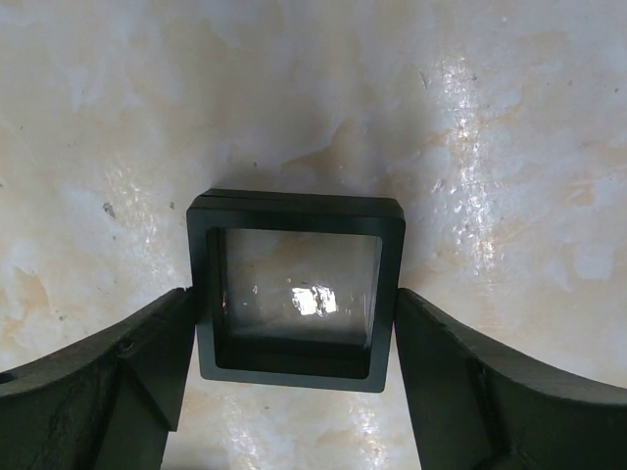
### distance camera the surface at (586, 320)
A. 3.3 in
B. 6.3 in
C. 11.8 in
B

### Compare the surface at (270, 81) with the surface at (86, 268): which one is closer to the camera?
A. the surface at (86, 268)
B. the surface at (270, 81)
B

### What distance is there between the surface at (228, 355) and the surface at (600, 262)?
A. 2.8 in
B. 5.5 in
B

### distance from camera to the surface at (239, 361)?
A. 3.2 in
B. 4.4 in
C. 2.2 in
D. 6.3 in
D

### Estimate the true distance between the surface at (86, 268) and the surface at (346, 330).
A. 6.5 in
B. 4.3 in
B

